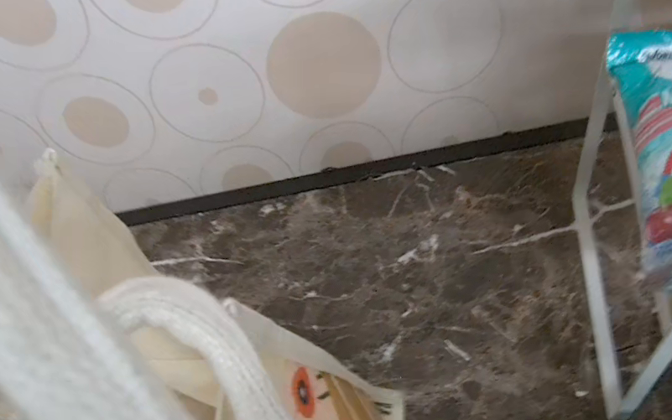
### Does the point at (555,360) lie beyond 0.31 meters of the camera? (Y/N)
Y

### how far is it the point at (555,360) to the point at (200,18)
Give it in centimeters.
That's roughly 39.5 centimeters.

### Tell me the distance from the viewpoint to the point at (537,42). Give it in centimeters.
I'd estimate 54.2 centimeters.

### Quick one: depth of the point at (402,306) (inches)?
I'd estimate 19.8 inches.

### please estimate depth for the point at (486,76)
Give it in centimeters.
The point at (486,76) sits about 56.7 centimeters away.

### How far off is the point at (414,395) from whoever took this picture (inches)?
Estimated at 17.9 inches.

